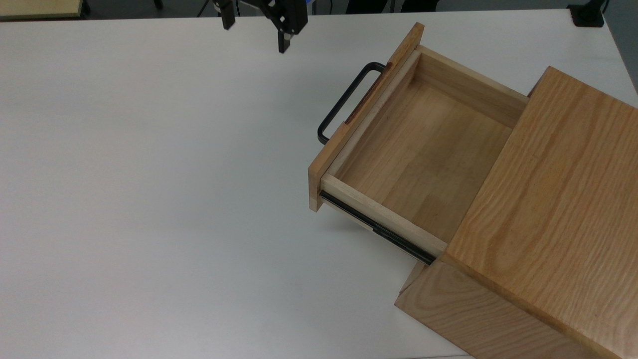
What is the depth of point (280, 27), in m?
0.59
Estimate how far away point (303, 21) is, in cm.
58.7
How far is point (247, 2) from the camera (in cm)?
58.5
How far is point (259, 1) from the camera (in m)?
0.56
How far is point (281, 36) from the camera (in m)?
0.60
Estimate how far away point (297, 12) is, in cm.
56.0
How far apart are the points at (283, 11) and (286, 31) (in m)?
0.03
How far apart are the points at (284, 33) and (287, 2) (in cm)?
5.5
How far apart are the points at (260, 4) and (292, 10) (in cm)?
4.6
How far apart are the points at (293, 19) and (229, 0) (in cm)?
11.8
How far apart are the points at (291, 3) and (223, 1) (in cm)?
11.3
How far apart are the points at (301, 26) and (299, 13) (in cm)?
2.2
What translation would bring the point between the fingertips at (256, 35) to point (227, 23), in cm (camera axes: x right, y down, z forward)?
-4.1, -1.7, -0.3
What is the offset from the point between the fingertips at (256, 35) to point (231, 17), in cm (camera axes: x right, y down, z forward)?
-3.6, -2.6, 0.1
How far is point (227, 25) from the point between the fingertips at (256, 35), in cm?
4.5
